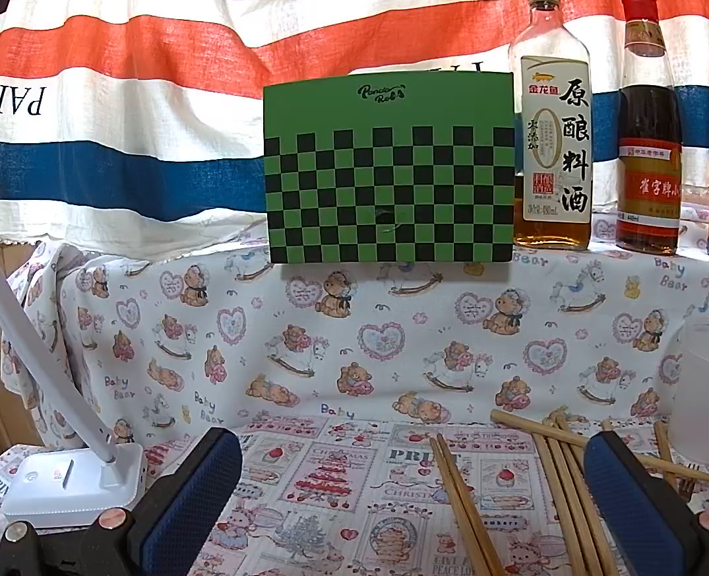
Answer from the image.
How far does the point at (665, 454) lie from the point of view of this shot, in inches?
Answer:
~8.8 inches
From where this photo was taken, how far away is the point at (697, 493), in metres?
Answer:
~0.176 metres
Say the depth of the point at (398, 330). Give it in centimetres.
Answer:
~30.8 centimetres
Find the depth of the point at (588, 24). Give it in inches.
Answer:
~10.4 inches
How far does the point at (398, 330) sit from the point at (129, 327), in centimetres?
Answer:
~27.4 centimetres
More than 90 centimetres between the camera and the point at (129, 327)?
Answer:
no
